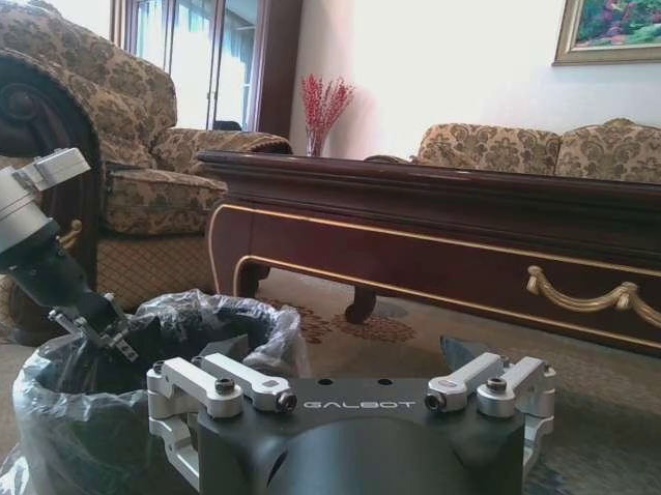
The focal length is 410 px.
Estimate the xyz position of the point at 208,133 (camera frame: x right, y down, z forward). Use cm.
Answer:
(-53.6, -50.4, 177.7)

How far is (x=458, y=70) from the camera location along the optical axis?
262.9 centimetres

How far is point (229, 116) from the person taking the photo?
3.149m

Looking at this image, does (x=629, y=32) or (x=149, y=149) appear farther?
(x=629, y=32)

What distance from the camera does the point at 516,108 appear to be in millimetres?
2491

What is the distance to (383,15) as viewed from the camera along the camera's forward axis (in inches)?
110.96

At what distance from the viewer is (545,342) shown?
5.020 ft

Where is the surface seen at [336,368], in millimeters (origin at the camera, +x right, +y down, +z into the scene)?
(15, 322, 1078)

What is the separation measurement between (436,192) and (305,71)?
2.866 meters

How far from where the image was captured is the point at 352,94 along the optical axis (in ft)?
9.770

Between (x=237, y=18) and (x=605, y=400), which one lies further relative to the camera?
(x=237, y=18)

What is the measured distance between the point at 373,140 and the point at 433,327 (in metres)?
1.759

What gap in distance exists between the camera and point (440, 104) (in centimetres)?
269.5

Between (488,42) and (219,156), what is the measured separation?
239.4cm

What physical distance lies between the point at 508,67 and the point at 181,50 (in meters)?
2.452

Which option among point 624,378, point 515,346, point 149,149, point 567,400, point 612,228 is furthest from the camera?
point 149,149

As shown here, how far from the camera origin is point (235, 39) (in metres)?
3.038
